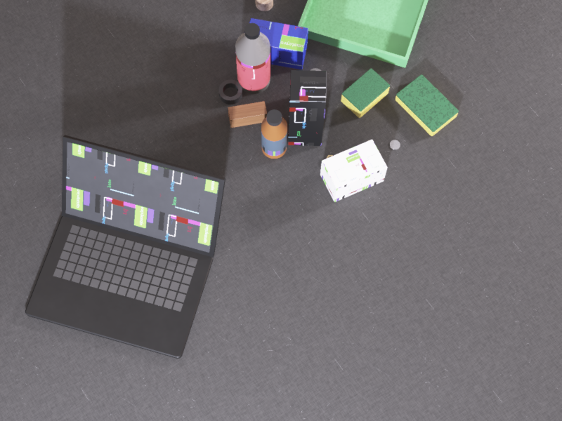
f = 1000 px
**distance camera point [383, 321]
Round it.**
~2.0 metres

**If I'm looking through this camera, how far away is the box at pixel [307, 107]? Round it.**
~1.9 metres

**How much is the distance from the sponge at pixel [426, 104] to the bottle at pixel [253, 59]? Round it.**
~0.4 metres

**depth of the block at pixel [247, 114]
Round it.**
~2.1 metres

